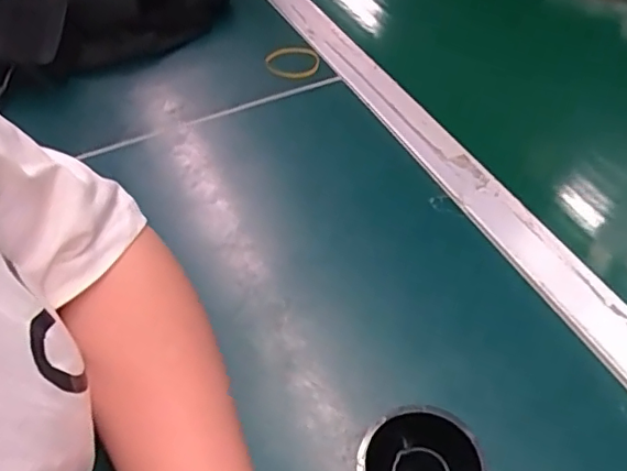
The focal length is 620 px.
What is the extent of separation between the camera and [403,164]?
534 mm

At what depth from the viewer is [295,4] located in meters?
0.707

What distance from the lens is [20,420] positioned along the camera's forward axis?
0.242 m

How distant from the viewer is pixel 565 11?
955 mm

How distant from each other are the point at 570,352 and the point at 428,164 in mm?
189

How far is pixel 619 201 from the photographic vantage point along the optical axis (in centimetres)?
116.9

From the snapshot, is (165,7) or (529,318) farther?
(165,7)

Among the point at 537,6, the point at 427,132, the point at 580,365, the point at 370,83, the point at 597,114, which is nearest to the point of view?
the point at 580,365

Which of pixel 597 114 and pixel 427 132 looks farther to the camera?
pixel 597 114

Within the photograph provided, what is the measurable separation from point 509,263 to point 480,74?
890 millimetres

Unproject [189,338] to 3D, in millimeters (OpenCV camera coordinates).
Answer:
(-68, 56, 339)

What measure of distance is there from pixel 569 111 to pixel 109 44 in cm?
85.5

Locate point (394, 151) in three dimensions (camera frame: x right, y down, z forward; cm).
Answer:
(7.1, -7.4, 54.1)

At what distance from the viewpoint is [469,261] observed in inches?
18.42

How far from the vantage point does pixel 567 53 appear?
3.403 feet

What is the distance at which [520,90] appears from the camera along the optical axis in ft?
3.916

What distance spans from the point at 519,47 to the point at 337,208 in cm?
67.9

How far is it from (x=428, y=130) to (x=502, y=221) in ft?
0.398

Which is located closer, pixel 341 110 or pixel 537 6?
pixel 341 110

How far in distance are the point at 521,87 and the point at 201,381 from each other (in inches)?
40.78

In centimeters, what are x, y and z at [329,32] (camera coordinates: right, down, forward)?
(1.7, -21.6, 65.7)

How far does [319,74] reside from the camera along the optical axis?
1.993 feet

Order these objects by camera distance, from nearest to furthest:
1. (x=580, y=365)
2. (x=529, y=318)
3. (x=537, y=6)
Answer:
(x=580, y=365) → (x=529, y=318) → (x=537, y=6)
